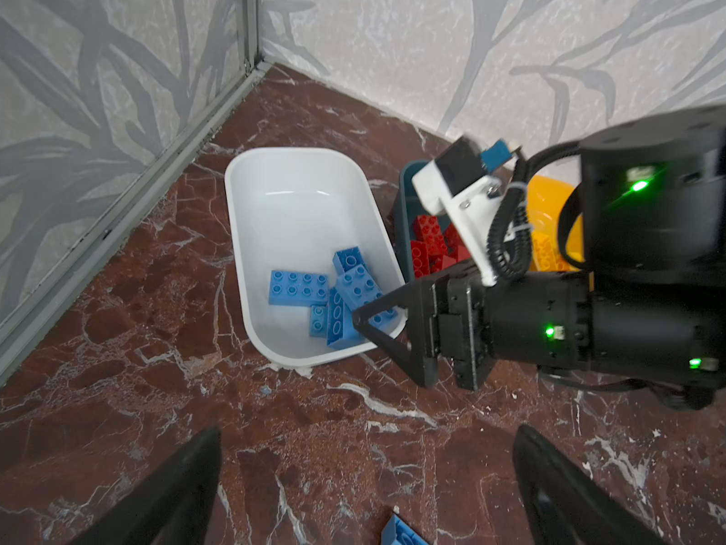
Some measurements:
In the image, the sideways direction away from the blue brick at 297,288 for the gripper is right.
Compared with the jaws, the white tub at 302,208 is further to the left in the image.
